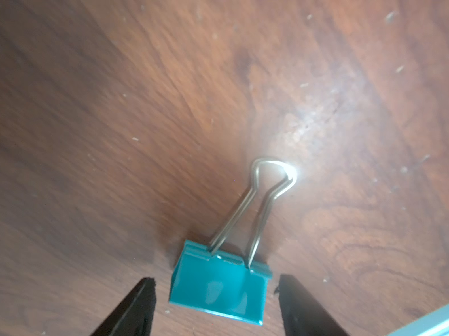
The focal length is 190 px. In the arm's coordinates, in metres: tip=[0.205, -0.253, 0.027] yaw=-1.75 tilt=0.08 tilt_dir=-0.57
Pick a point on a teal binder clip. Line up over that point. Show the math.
Teal binder clip: pixel (219, 290)
Going straight down, the gripper lands at: (219, 266)
Error right in the image ~ 0.000 m
Error up in the image ~ -0.010 m
Image right, in the arm's axes = (cos(yaw), sin(yaw)) = (cos(-1.75), sin(-1.75)) = (-0.178, -0.984)
Image up, in the arm's axes = (-sin(yaw), cos(yaw)) = (0.984, -0.178)
Move = error right * image right + error up * image up = 0.000 * (-0.178, -0.984) + (-0.010) * (0.984, -0.178) = (-0.010, 0.002) m
Target = tip + move = (0.205, -0.253) + (-0.010, 0.002) = (0.195, -0.251) m
Length of the move = sqrt((-0.010)**2 + 0.002**2) = 0.010 m
Already lined up (within 0.02 m)? 0.010 < 0.02, so yes
